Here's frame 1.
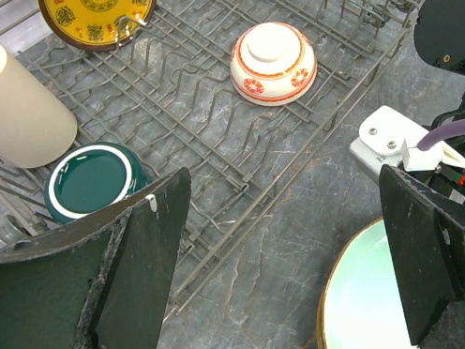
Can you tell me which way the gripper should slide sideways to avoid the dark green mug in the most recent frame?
right
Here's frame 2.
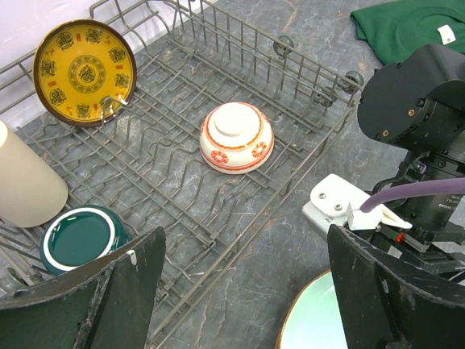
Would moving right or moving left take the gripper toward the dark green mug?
left
